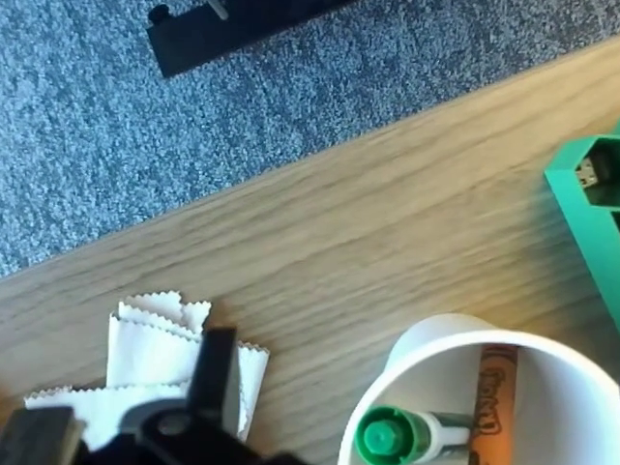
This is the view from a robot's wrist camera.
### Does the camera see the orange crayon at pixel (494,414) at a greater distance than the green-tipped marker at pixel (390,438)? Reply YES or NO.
YES.

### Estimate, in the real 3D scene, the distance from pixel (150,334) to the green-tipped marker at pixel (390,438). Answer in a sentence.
distance from pixel (150,334) to the green-tipped marker at pixel (390,438) is roughly 15.7 centimetres

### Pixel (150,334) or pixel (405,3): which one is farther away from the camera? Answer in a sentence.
Of the two, pixel (150,334) and pixel (405,3), the farther is pixel (405,3).

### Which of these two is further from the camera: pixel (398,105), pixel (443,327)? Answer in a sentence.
Seen from the camera, of pixel (398,105) and pixel (443,327) the further one is pixel (398,105).

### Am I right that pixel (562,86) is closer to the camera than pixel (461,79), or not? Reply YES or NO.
YES.

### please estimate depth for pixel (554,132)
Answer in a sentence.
Pixel (554,132) is at a depth of 30.3 centimetres.

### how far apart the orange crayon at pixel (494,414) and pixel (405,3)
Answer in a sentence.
The distance from the orange crayon at pixel (494,414) to pixel (405,3) is 87.3 centimetres.

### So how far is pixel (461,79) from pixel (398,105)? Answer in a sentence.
The real-world distance between pixel (461,79) and pixel (398,105) is approximately 9.6 centimetres.

